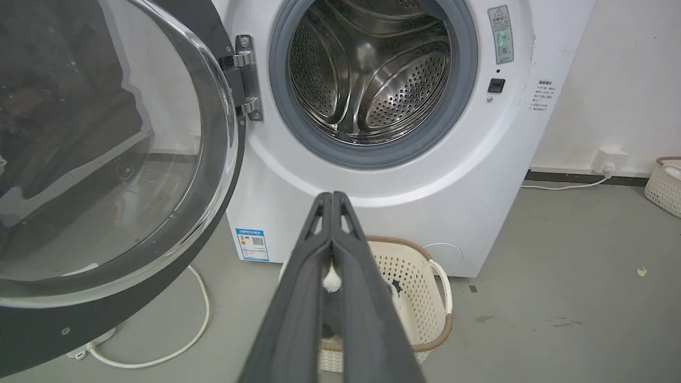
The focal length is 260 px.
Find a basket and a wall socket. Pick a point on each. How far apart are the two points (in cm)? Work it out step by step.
Basket: at (405, 262), depth ≈ 57.7 cm
Wall socket: at (611, 156), depth ≈ 93.7 cm
Offset across the image ≈ 93.8 cm
Depth offset = 93.7 - 57.7 = 36.0 cm
Total distance = sqrt(offset across the image^2 + depth offset^2) = sqrt(93.8^2 + 36.0^2) = 100.5 cm
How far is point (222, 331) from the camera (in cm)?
55.4
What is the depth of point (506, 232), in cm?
80.7
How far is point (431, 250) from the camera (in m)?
0.593
